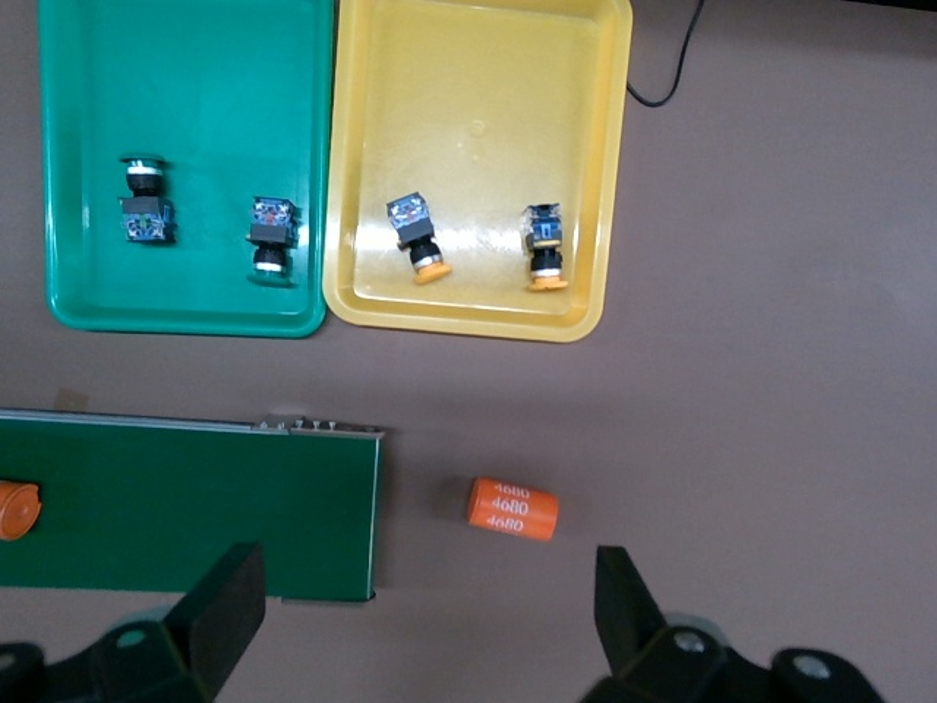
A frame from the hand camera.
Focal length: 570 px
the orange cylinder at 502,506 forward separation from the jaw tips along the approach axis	363 millimeters
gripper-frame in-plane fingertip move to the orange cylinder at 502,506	right: 43 millimeters, down: 128 millimeters
